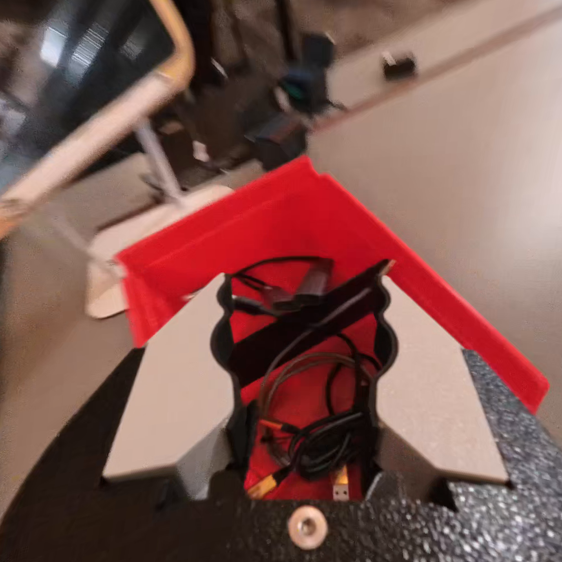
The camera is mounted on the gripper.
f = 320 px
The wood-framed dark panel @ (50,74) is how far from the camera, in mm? 304 millimetres.
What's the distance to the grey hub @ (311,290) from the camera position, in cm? 24.1 centimetres.
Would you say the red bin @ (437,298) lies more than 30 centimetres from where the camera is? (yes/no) No.
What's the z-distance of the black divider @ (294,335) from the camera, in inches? 10.4 inches.
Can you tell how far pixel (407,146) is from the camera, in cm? 46.5 centimetres.
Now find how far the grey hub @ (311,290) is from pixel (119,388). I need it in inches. 6.9 inches.
